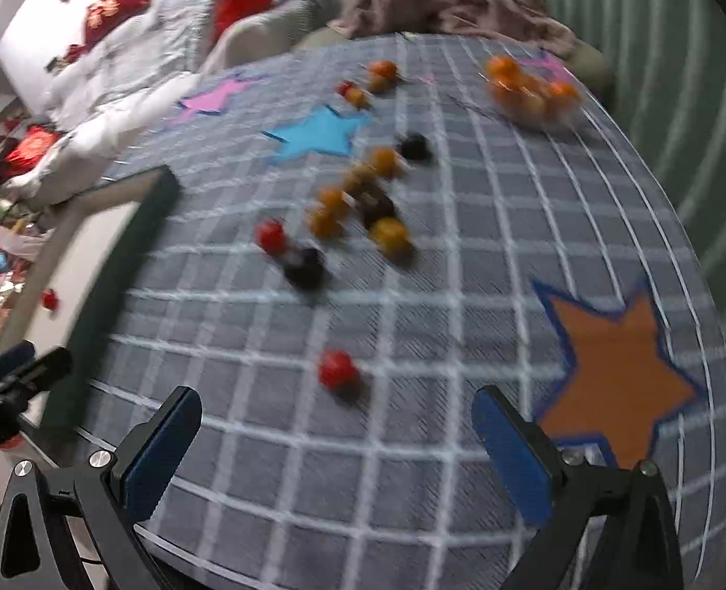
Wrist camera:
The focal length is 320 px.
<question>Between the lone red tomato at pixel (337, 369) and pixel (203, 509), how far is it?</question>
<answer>112 mm</answer>
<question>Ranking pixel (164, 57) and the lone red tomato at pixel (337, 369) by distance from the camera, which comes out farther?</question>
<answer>pixel (164, 57)</answer>
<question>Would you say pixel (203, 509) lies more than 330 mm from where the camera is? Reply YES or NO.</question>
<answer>NO</answer>
